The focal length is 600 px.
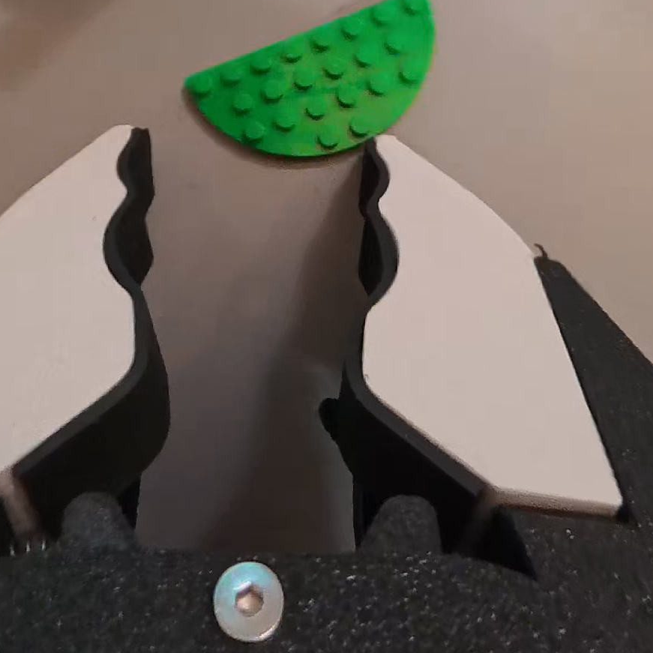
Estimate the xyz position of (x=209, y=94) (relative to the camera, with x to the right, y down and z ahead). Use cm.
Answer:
(-3.0, -5.8, 13.9)

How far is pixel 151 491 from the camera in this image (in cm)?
14.4

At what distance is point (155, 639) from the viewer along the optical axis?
53mm

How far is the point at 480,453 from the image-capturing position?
0.072 m

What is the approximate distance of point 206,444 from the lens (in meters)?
0.145

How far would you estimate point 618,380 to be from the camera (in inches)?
3.20

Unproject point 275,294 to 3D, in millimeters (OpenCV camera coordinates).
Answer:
(-13, -9, 144)

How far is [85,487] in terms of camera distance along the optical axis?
2.78 inches

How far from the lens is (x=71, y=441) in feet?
0.220

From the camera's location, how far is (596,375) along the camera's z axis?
0.081m

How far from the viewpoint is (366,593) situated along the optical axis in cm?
5.7
